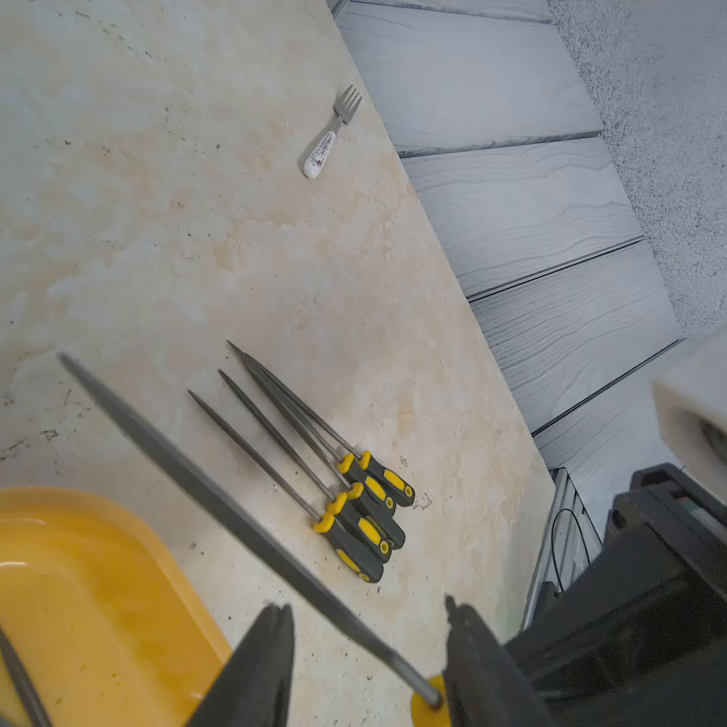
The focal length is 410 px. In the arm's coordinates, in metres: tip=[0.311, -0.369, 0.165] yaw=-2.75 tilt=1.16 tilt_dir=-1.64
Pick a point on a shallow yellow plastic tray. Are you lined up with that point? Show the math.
Shallow yellow plastic tray: pixel (57, 566)
Going straight down, the gripper lands at: (183, 611)
Offset right in the picture ≈ -0.032 m
Offset up in the picture ≈ 0.017 m
Picture right, in the arm's axes = (cos(yaw), sin(yaw)) = (cos(-2.75), sin(-2.75)) = (-0.924, -0.382)
Picture up, in the arm's axes = (-sin(yaw), cos(yaw)) = (0.382, -0.924)
Move = offset right × picture right + offset up × picture up = -0.032 × (-0.924, -0.382) + 0.017 × (0.382, -0.924) = (0.036, -0.003) m
Goal = tip + move = (0.311, -0.369) + (0.036, -0.003) = (0.347, -0.372) m
Length of the move = √(0.036² + (-0.003)²) = 0.036 m
Lined up (within 0.02 m)? 0.036 ≥ 0.02, so no
